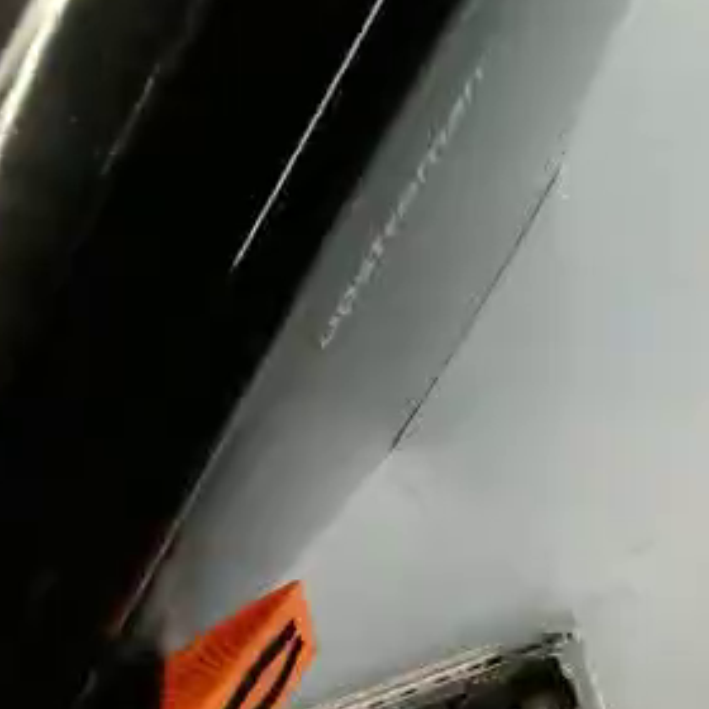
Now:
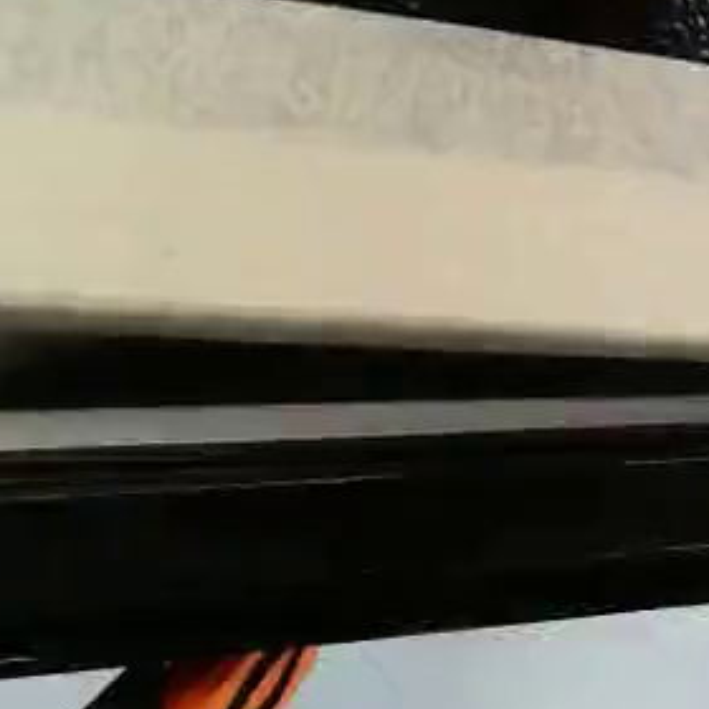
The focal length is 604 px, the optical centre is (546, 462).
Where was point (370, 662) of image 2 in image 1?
[383, 473]
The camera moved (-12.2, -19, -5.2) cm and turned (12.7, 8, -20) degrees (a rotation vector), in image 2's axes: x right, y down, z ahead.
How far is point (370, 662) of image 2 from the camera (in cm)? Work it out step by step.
In image 1: (383, 473)
Lens distortion: small
Without the rotation = (383, 473) rotated by (-12.7, -8, 20) degrees = (268, 534)
Parallax in y = 534 - 662 = -128 px
Pixels from centre = 534 - 462 = 72 px
Depth = (focal length · move down - pixels from centre · move ahead) / parallax = (604 · (-19) - 72 · (-5.2)) / (-128) = (-11476 - (-374.4)) / (-128) = -11101.6 / (-128) = 86.7 cm
